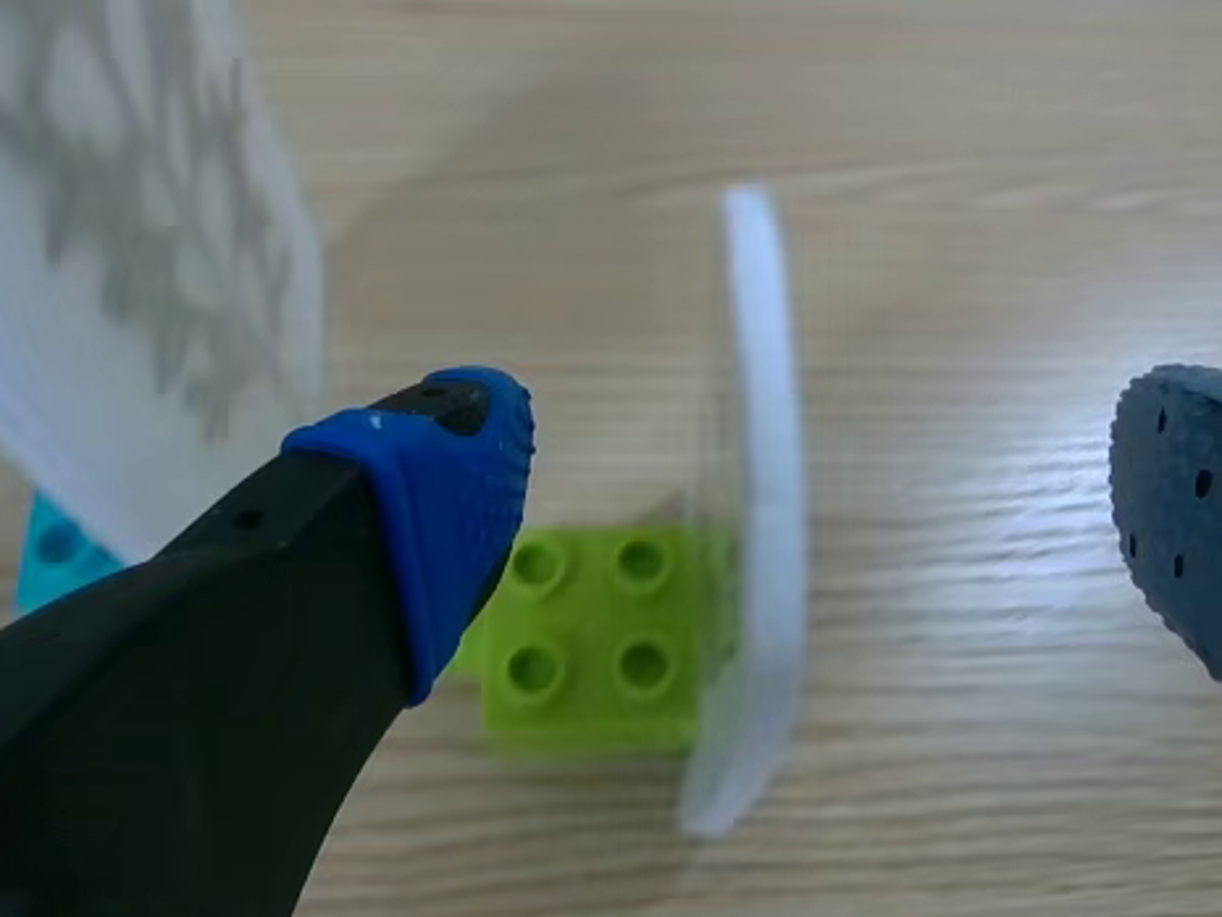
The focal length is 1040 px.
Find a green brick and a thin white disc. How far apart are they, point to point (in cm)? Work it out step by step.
Green brick: pixel (589, 629), depth ≈ 15.1 cm
Thin white disc: pixel (758, 484), depth ≈ 19.2 cm
Difference in the image plane ≈ 3.0 cm
Depth difference = 19.2 - 15.1 = 4.1 cm
Total distance = √(difference in the image plane² + depth difference²) = √(3.0² + 4.1²) = 5.1 cm
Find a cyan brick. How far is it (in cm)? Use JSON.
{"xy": [59, 558], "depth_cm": 14.9}
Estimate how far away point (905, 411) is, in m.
0.20
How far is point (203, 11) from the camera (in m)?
0.14
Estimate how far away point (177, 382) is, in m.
0.12
